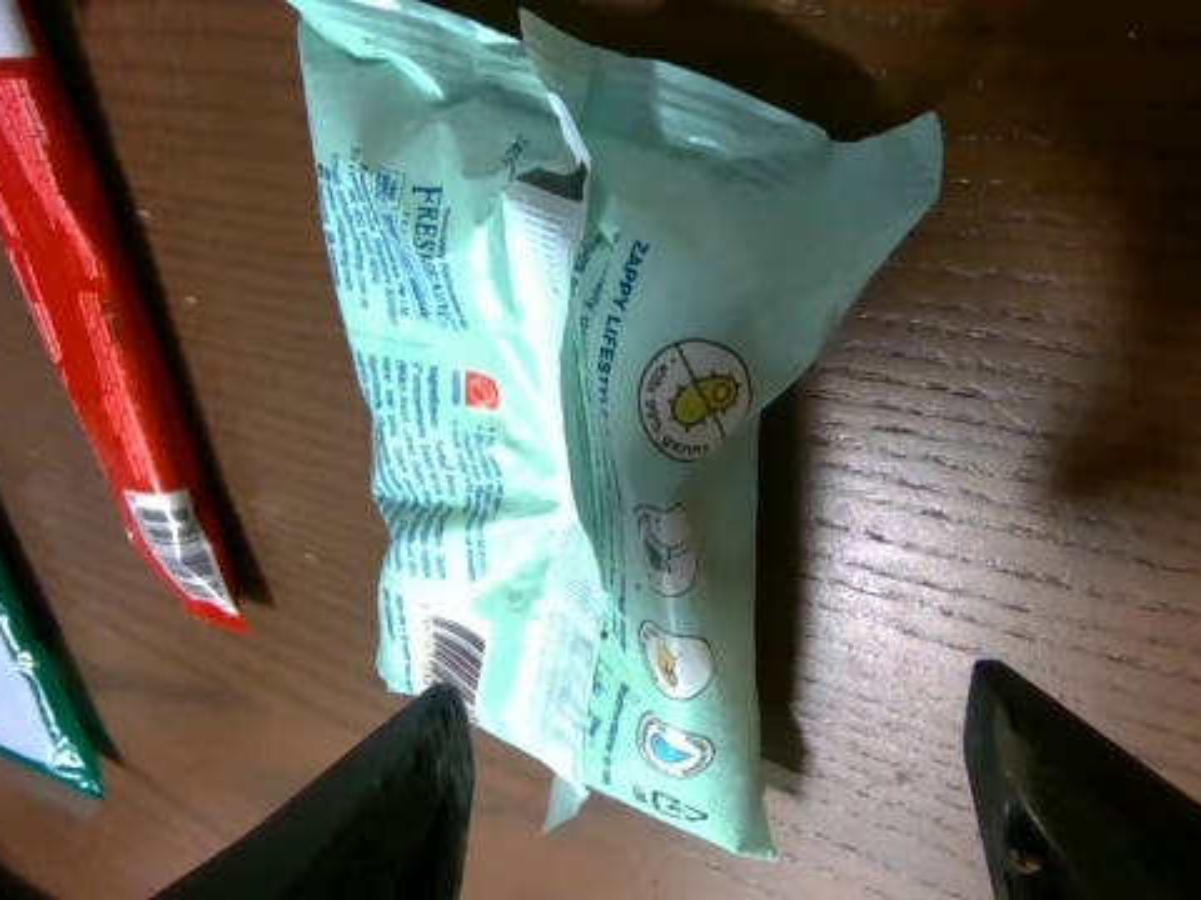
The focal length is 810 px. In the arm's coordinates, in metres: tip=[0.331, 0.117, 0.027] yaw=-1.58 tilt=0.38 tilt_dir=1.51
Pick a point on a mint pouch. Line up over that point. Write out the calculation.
Mint pouch: pixel (614, 236)
Spot straight below the gripper: (742, 663)
Offset right in the picture ~ -0.014 m
Offset up in the picture ~ 0.056 m
Picture right, in the arm's axes = (cos(yaw), sin(yaw)) = (cos(-1.58), sin(-1.58)) = (-0.009, -1.000)
Picture up, in the arm's axes = (-sin(yaw), cos(yaw)) = (1.000, -0.009)
Move = offset right * picture right + offset up * picture up = -0.014 * (-0.009, -1.000) + 0.056 * (1.000, -0.009) = (0.056, 0.013) m
Target = tip + move = (0.331, 0.117) + (0.056, 0.013) = (0.387, 0.130) m
Distance to move = sqrt(0.056**2 + 0.013**2) = 0.057 m
Already lined up (within 0.02 m)? 0.057 >= 0.02, so no
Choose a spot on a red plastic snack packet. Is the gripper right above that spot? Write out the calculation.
Red plastic snack packet: pixel (31, 158)
Spot straight below the gripper: (742, 663)
Offset right in the picture ~ -0.140 m
Offset up in the picture ~ 0.060 m
Picture right, in the arm's axes = (cos(yaw), sin(yaw)) = (cos(-1.58), sin(-1.58)) = (-0.009, -1.000)
Picture up, in the arm's axes = (-sin(yaw), cos(yaw)) = (1.000, -0.009)
Move = offset right * picture right + offset up * picture up = -0.140 * (-0.009, -1.000) + 0.060 * (1.000, -0.009) = (0.061, 0.139) m
Target = tip + move = (0.331, 0.117) + (0.061, 0.139) = (0.392, 0.256) m
Distance to move = sqrt(0.061**2 + 0.139**2) = 0.152 m
Lined up (within 0.02 m)? 0.152 >= 0.02, so no
